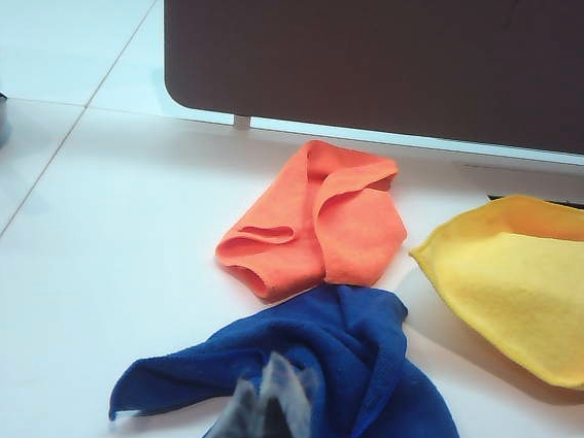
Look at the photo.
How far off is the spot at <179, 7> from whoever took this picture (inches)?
It's about 21 inches away.
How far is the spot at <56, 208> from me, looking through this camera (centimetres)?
The camera is 44 centimetres from the spot at <56, 208>.
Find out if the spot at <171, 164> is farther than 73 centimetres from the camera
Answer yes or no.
No.
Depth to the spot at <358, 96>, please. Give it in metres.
0.63 metres.
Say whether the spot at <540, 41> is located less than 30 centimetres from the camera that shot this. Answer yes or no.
No.
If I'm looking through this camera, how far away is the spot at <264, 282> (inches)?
Roughly 15 inches from the viewpoint.
